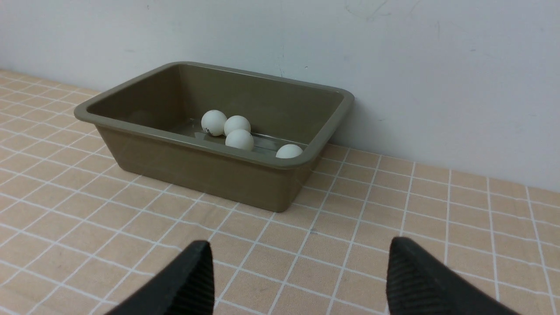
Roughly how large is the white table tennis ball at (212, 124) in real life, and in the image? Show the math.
Physical size ≈ 3.8 cm
Endpoints: (210, 134), (216, 110)
Size in the image = √((216 - 210)² + (134 - 110)²) = 25 px
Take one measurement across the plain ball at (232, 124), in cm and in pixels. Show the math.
Physical size ≈ 3.7 cm
Endpoints: (224, 126), (248, 122)
Size in the image = √((248 - 224)² + (126 - 122)²) = 24 px
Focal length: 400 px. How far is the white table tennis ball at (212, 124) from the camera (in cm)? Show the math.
Distance = focal length · physical size / size in the image = 400 · 3.8 / 25 = 60.8 cm
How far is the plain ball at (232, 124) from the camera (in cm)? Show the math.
Distance = focal length · physical size / size in the image = 400 · 3.7 / 24 = 61.7 cm
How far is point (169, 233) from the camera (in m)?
0.434
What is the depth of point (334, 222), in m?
0.460
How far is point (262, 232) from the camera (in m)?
0.441
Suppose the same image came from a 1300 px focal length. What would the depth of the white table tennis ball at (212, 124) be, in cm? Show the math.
Distance = focal length · physical size / size in the image = 1300 · 3.8 / 25 = 197.6 cm
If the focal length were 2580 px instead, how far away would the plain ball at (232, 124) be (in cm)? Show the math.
Distance = focal length · physical size / size in the image = 2580 · 3.7 / 24 = 397.8 cm
